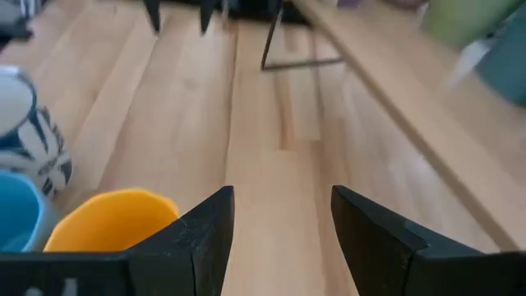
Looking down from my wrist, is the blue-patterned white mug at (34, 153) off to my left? yep
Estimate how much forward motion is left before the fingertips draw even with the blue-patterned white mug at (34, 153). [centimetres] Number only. 10.7
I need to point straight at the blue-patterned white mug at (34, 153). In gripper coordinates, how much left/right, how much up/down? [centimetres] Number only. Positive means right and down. (-20.0, 2.4)
